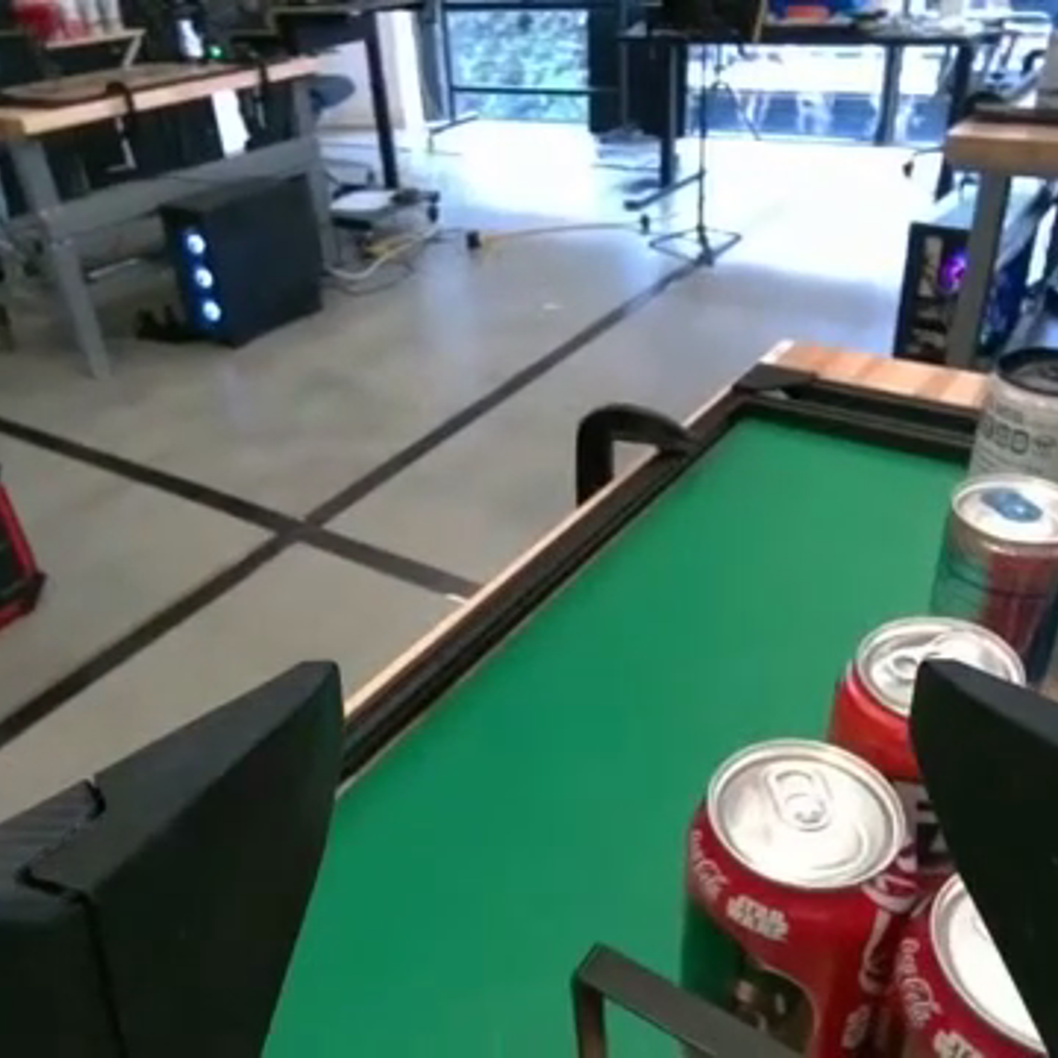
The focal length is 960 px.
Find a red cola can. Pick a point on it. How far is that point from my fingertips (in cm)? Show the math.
Where the fingertips would meet: at (627, 704), depth ~ 11.0 cm
Red cola can: at (800, 894), depth ~ 25.3 cm
Forward = object depth - fingertip depth = 25.3 - 11.0 = 14.3 cm
Right of the fingertips ~ 6.0 cm
Down from the fingertips ~ 7.6 cm
Straight-line distance = sqrt(forward**2 + right**2 + down**2) = sqrt(14.3**2 + 6.0**2 + 7.6**2) = 17.3 cm
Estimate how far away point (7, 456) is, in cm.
299.4
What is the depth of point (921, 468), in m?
0.766
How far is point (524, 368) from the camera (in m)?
3.281
